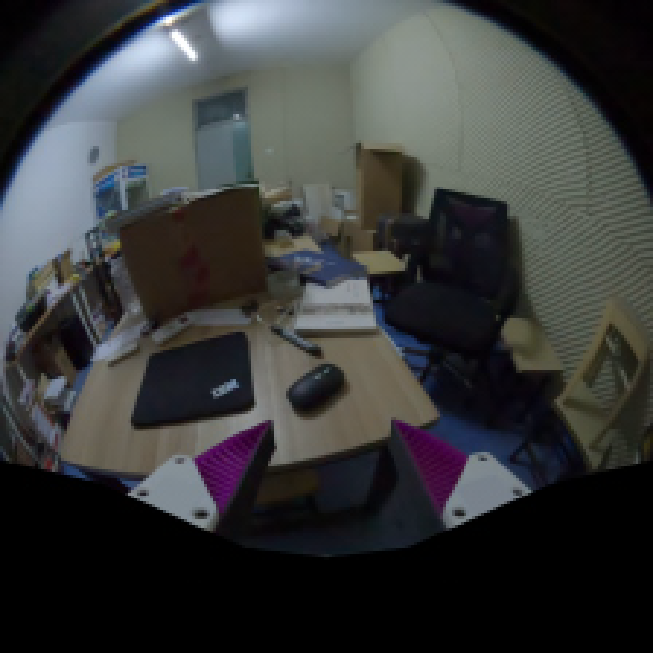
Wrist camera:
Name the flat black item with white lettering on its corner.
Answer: It is a mouse pad.
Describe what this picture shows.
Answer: A fisheye view of a cluttered office shows a light wooden desk with a black mouse pad, a computer mouse and a cardboard box on it, with chairs to the right and two gripper fingers in the foreground.
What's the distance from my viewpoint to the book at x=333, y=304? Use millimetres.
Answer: About 603mm from the camera.
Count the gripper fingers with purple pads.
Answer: There are two gripper fingers with purple pads.
